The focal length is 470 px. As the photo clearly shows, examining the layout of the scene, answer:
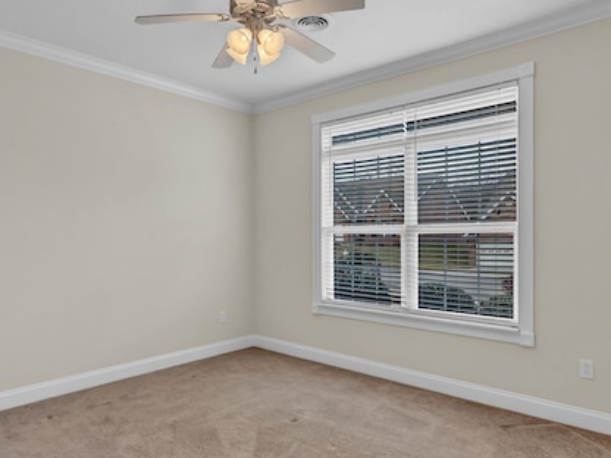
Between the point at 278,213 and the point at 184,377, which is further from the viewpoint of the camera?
the point at 278,213

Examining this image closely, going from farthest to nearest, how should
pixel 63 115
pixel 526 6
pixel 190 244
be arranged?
pixel 190 244 → pixel 63 115 → pixel 526 6

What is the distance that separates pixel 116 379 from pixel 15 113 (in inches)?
88.5

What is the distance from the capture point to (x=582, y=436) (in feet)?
9.50

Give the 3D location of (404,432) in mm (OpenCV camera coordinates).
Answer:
(620, 1279, 2964)

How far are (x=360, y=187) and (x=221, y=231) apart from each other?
1.53 metres

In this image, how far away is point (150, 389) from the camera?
372 centimetres

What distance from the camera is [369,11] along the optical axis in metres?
3.07

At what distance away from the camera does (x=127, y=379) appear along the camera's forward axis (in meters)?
3.98

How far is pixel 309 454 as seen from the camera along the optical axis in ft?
8.73

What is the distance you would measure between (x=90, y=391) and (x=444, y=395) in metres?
2.77

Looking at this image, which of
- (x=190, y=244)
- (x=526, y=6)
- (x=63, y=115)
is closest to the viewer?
(x=526, y=6)

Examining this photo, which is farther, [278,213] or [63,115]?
[278,213]

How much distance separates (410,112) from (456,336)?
1.86 meters

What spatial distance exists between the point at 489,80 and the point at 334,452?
2.77 meters

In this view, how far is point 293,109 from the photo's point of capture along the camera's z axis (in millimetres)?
4852

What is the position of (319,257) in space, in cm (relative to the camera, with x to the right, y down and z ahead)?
(13, 28, 458)

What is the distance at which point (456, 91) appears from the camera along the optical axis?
3.69m

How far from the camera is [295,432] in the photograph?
296 centimetres

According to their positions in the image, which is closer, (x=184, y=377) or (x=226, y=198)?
(x=184, y=377)

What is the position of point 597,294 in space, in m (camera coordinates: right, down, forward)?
(1.82, 0.41, 3.01)

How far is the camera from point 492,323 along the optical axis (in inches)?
136

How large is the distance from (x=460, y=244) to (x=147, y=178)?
2.75m
